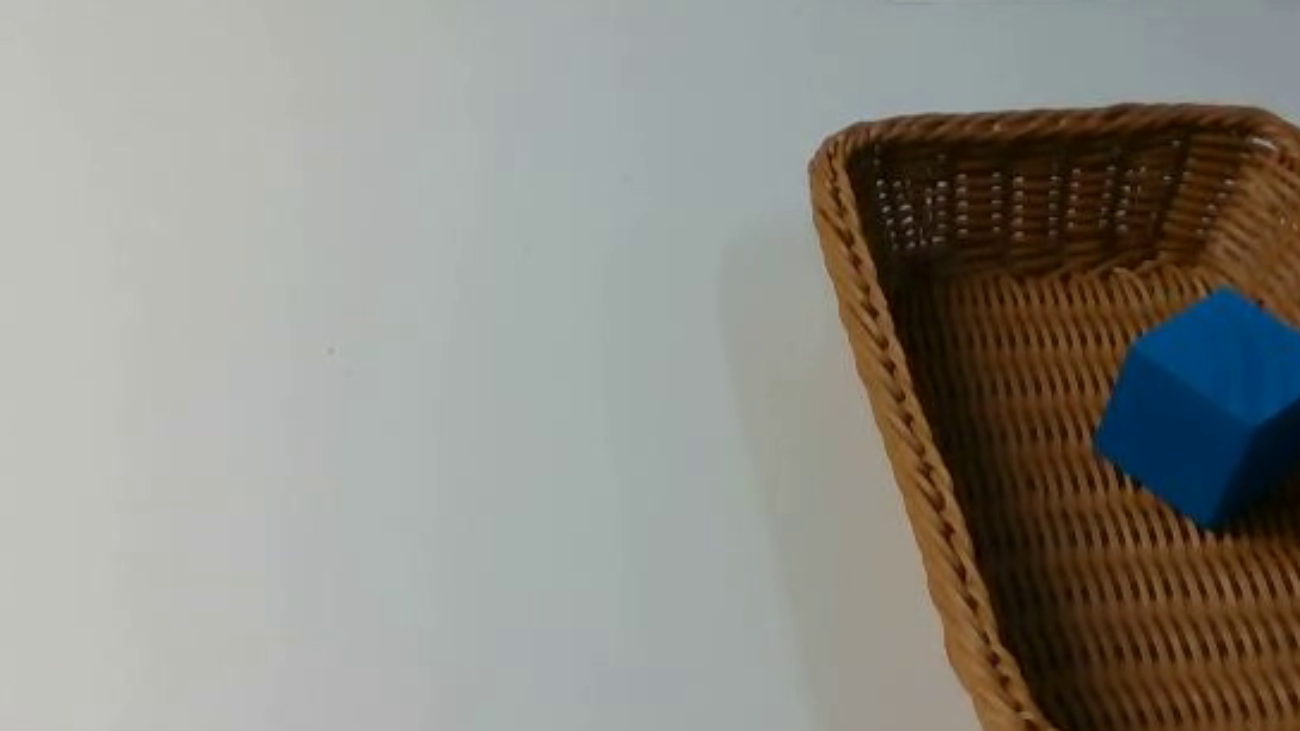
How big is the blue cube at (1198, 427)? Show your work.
Physical span ≈ 6.8 cm
Endpoints: (1156, 492), (1272, 317)
Span in pixels = √((1272 − 1156)² + (492 − 317)²) = 210 px
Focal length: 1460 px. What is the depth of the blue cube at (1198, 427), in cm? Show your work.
Depth = focal length × physical span / span in pixels = 1460 × 6.8 / 210 = 47.3 cm
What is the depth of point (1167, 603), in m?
0.48
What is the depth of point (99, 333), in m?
0.57
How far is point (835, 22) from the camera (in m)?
0.73
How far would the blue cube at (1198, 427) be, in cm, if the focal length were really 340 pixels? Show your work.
Depth = focal length × physical span / span in pixels = 340 × 6.8 / 210 = 11.0 cm
